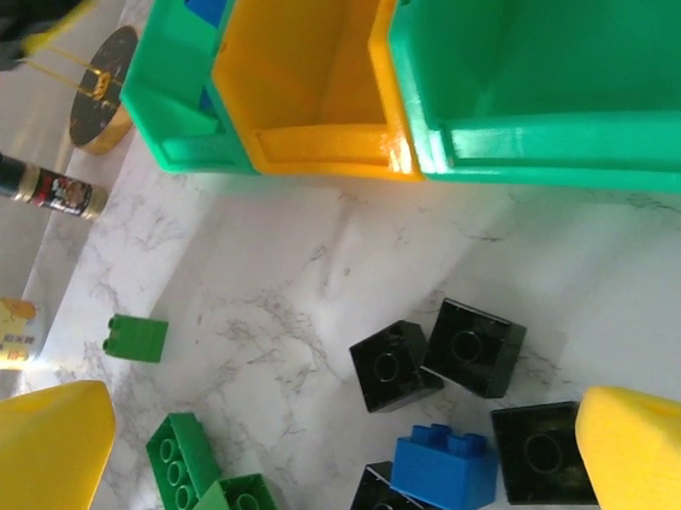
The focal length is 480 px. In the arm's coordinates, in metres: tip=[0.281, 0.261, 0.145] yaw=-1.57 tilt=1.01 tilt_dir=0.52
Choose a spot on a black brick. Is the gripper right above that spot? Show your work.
Black brick: pixel (382, 493)
Spot straight below the gripper: (529, 416)
Offset right in the image ~ -0.066 m
Offset up in the image ~ -0.030 m
Image right, in the arm's axes = (cos(yaw), sin(yaw)) = (cos(-1.57), sin(-1.57)) = (0.001, -1.000)
Image up, in the arm's axes = (-sin(yaw), cos(yaw)) = (1.000, 0.001)
Move = offset right * image right + offset up * image up = -0.066 * (0.001, -1.000) + (-0.030) * (1.000, 0.001) = (-0.030, 0.066) m
Target = tip + move = (0.281, 0.261) + (-0.030, 0.066) = (0.251, 0.327) m
Distance to move = sqrt((-0.030)**2 + 0.066**2) = 0.072 m
Lined up (within 0.02 m)? 0.072 >= 0.02, so no
